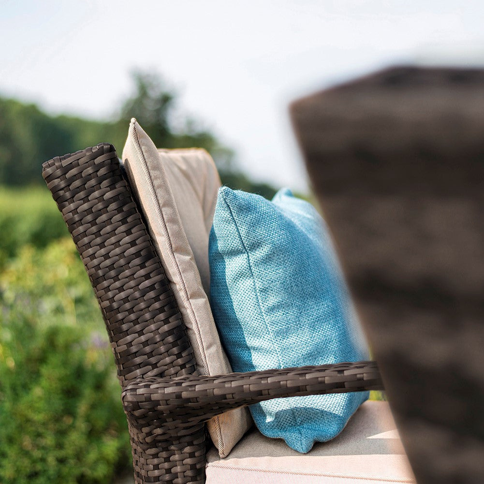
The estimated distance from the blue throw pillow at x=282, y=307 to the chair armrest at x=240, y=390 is 0.17 m.
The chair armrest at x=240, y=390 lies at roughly 1.12 m from the camera.
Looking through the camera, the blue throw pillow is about 1.22 m away.
